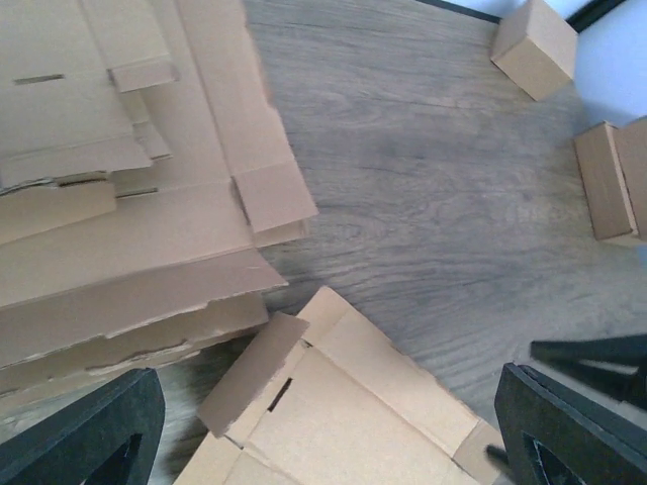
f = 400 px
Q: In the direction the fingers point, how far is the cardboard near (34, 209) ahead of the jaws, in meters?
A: 0.149 meters
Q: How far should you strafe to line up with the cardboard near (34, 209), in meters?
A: 0.175 meters left
